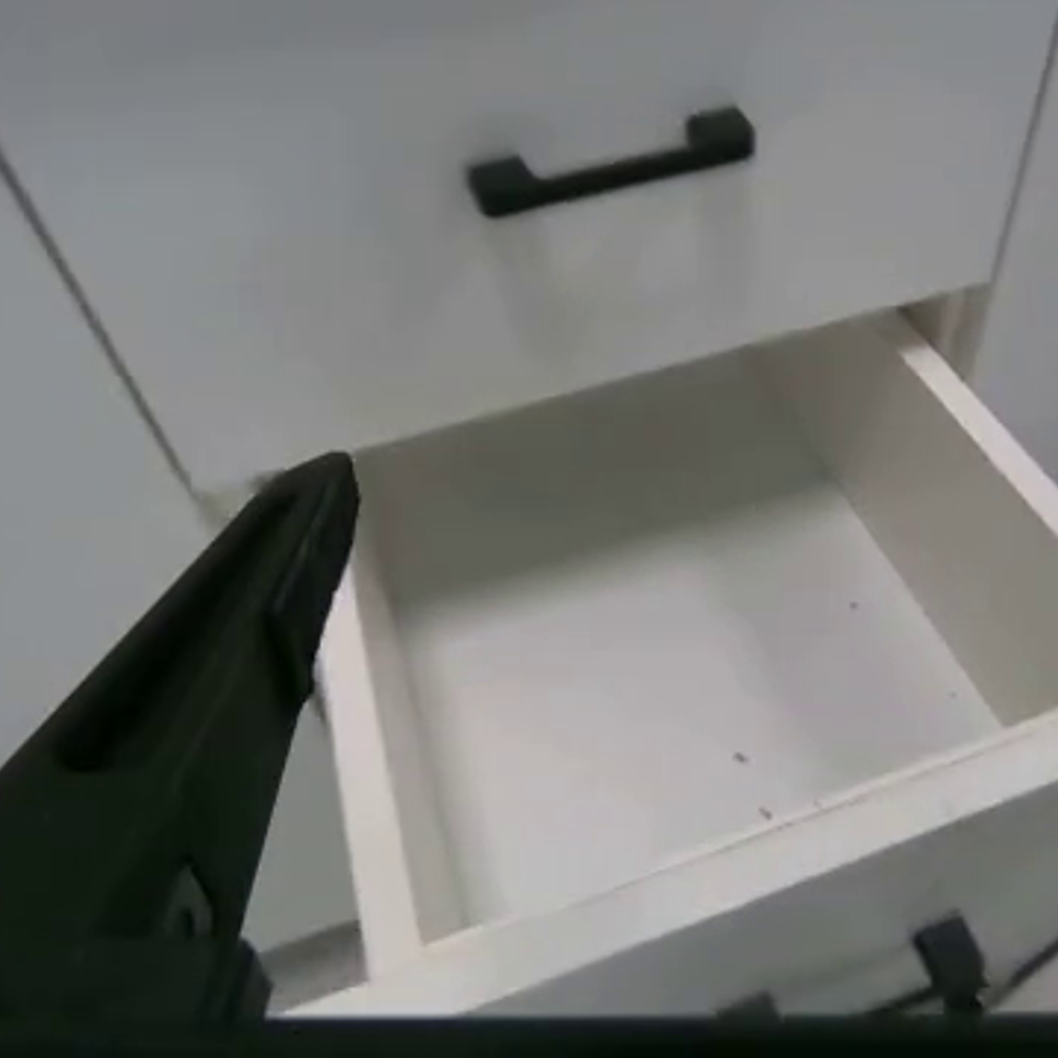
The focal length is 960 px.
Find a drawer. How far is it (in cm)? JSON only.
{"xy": [239, 142], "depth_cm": 31.3}
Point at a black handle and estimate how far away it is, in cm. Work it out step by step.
Position in the image: (506, 189)
Opposite edges: (474, 193), (754, 129)
Apparent size = sqrt((754 - 474)**2 + (193 - 129)**2) = 287 px
Physical size ~ 10.6 cm
Distance from the camera = focal length * physical size / apparent size = 960 * 10.6 / 287 = 35.5 cm
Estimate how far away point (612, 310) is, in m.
0.408
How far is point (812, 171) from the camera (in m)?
0.399
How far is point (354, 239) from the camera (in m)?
0.349
